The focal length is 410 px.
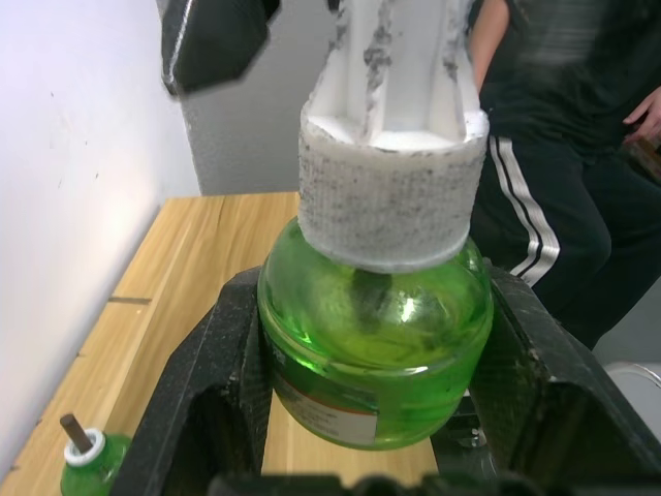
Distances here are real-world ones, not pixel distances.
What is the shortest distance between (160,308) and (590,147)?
92.4 centimetres

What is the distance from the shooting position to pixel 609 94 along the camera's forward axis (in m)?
0.82

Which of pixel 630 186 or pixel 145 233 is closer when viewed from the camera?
pixel 145 233

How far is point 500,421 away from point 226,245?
1.436 ft

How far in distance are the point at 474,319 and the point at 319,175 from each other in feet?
0.11

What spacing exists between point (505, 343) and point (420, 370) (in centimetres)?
1.7

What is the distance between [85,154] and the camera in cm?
39.7

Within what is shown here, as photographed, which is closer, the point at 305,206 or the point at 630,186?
the point at 305,206

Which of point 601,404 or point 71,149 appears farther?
point 71,149

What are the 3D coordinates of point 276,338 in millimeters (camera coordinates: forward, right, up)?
(67, -8, -15)

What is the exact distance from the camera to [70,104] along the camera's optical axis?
38.0 centimetres

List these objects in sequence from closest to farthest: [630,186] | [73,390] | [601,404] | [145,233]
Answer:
[601,404] < [73,390] < [145,233] < [630,186]

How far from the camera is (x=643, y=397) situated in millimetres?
353

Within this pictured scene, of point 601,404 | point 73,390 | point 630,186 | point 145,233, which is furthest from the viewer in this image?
point 630,186

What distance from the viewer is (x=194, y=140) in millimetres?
734

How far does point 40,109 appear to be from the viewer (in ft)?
1.11

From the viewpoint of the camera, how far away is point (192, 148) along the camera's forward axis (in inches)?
29.27

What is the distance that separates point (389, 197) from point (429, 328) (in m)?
0.02

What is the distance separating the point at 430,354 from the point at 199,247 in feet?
1.47

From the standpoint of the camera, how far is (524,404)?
0.205 ft

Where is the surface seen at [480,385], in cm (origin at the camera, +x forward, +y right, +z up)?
(7.6, 2.9, -2.7)

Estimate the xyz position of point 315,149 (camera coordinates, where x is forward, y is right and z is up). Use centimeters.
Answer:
(5.5, -0.1, 1.3)

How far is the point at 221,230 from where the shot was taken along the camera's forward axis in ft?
1.66
